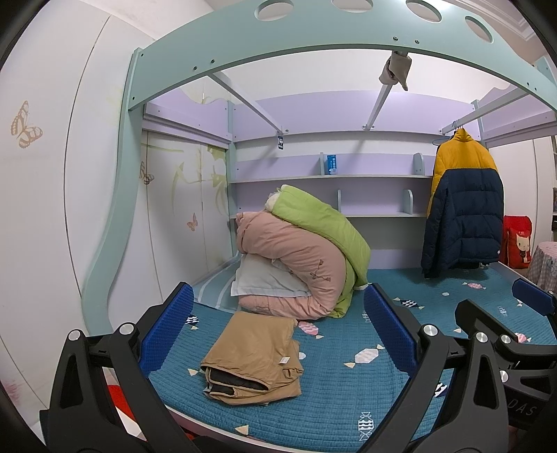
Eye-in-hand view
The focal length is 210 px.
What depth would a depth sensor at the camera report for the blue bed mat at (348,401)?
41.6 centimeters
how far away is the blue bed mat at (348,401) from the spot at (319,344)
29.1 centimeters
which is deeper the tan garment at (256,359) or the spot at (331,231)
The spot at (331,231)
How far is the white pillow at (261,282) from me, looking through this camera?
90.8 centimeters
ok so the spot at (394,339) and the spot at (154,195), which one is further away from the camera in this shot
The spot at (154,195)
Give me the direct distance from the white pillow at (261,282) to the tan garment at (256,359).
43.1 centimeters
